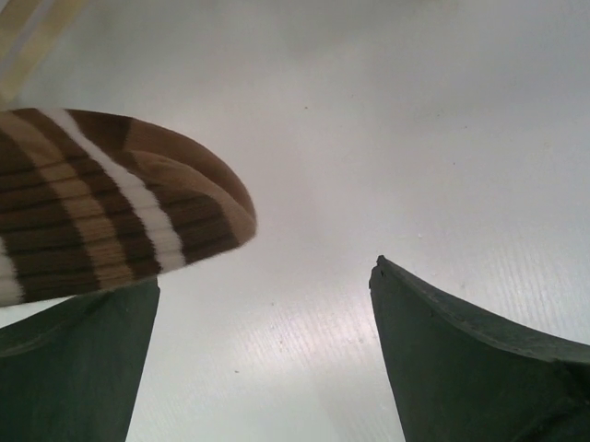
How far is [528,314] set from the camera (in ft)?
0.701

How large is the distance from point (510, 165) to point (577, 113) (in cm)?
3.3

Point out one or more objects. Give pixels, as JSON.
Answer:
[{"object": "brown-striped sock", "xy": [104, 193]}]

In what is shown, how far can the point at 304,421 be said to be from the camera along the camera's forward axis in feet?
0.915

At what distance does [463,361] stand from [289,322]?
0.186 m

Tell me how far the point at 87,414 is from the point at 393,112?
0.599 feet

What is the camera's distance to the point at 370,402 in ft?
0.848

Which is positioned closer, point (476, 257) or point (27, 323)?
point (27, 323)

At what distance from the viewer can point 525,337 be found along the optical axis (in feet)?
0.266

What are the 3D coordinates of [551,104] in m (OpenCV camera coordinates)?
(0.115, -0.052, 0.185)

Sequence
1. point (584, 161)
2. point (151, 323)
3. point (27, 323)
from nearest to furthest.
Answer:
point (27, 323)
point (151, 323)
point (584, 161)

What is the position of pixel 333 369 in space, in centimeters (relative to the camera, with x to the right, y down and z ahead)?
(2.4, 9.7, 26.0)

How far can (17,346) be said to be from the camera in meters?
0.067

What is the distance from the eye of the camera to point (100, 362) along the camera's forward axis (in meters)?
0.092

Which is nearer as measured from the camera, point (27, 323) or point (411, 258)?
point (27, 323)

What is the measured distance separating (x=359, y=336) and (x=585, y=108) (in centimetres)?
16.3

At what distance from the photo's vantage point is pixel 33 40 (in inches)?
10.10

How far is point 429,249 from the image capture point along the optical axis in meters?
0.219
